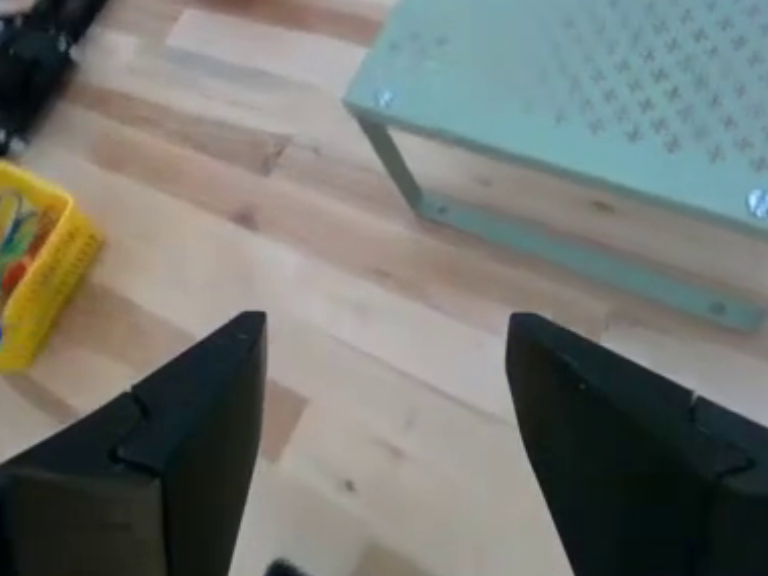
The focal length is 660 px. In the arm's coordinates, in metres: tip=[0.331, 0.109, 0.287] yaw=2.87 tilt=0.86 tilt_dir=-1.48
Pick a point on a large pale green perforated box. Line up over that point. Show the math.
Large pale green perforated box: at (641, 33)
Where the gripper would land: (552, 470)
Offset right in the picture ≈ 0.075 m
Offset up in the picture ≈ 0.175 m
Picture right, in the arm's axes = (cos(yaw), sin(yaw)) = (cos(2.87), sin(2.87)) = (-0.963, 0.268)
Picture up, in the arm's axes = (-sin(yaw), cos(yaw)) = (-0.268, -0.963)
Move = offset right × picture right + offset up × picture up = 0.075 × (-0.963, 0.268) + 0.175 × (-0.268, -0.963) = (-0.119, -0.148) m
Goal = tip + move = (0.331, 0.109) + (-0.119, -0.148) = (0.212, -0.039) m
Distance to move = √((-0.119)² + (-0.148)²) = 0.190 m
Lined up before moving (within 0.02 m)? 0.190 ≥ 0.02, so no
